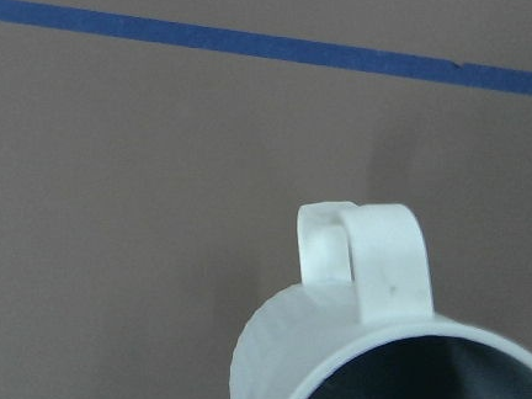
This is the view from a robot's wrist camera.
Hey, how wide's the handle located at (368, 246)? 3.1cm
please estimate depth for the handle located at (368, 246) 15.4cm
